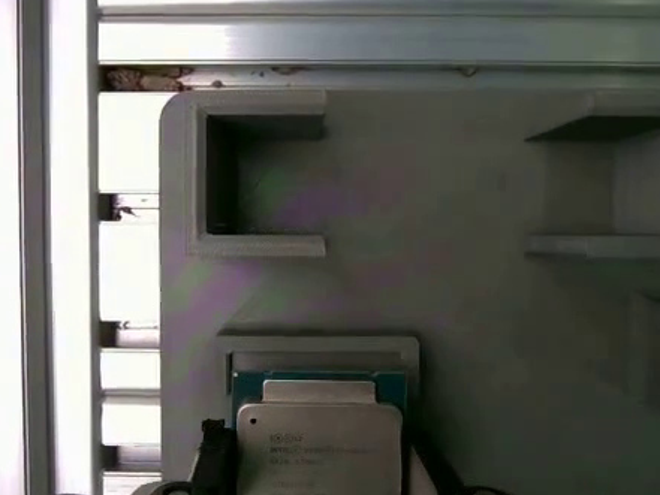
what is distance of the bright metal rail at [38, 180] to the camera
17.9 cm
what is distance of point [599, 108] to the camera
14.3 cm
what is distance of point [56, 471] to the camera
18.3 cm
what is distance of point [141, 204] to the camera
18.1 cm
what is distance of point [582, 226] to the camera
18.1 cm
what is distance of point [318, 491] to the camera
15.1 cm
